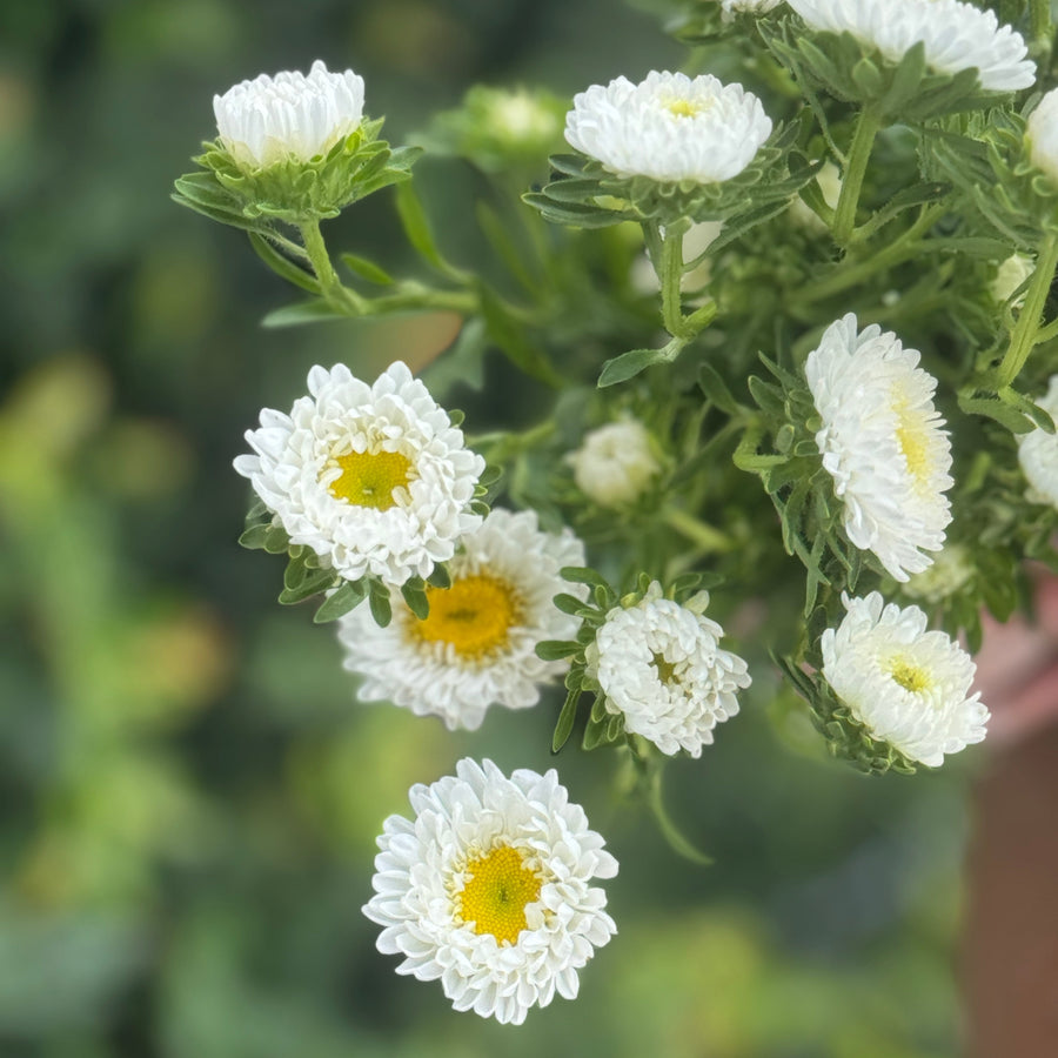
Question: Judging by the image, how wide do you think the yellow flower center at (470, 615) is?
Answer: 1.6 cm

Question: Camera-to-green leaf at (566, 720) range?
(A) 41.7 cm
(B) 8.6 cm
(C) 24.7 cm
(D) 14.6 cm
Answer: (C)

